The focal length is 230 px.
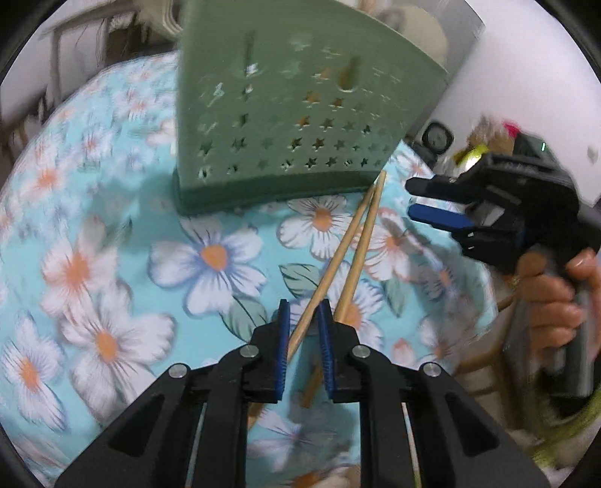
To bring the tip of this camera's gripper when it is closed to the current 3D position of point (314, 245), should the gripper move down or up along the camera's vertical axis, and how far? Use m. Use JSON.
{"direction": "up", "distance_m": 0.040}

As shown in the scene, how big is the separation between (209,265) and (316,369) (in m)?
0.077

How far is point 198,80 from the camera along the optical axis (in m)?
0.070

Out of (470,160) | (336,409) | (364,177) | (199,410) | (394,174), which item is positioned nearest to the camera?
(199,410)

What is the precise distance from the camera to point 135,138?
0.493ft

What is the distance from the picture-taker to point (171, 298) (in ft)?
0.328

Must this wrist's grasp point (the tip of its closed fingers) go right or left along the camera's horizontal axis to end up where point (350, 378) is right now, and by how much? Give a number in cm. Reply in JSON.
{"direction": "right", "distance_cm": 1.7}

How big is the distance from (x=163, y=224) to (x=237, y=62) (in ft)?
0.320

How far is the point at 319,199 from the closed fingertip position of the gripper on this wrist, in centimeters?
8.9

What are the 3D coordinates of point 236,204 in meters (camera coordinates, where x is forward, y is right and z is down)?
(0.145, -0.042, -0.032)

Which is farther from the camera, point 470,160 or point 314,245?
point 470,160

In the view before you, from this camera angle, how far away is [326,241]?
15.3 cm

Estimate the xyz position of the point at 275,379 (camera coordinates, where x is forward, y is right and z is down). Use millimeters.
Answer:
(68, -8, 42)

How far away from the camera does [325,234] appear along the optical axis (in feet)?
0.512

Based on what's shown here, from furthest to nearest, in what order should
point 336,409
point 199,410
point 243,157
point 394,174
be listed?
point 394,174 > point 243,157 > point 336,409 > point 199,410

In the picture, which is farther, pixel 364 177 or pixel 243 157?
pixel 364 177

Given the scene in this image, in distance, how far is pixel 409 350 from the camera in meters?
0.131

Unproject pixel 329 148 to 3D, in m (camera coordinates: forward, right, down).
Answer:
(0.145, 0.020, -0.071)

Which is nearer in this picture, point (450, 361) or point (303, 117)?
point (303, 117)

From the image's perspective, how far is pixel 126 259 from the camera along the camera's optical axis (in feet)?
0.330

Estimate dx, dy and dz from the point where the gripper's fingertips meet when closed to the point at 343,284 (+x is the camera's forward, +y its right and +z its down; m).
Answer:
(0.007, 0.026, -0.016)

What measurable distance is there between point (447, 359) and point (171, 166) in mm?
261

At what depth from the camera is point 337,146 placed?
14.8 centimetres

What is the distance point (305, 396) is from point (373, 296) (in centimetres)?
7.5

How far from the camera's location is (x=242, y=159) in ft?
0.399

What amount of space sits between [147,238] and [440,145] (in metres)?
1.874

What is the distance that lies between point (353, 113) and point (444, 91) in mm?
2344
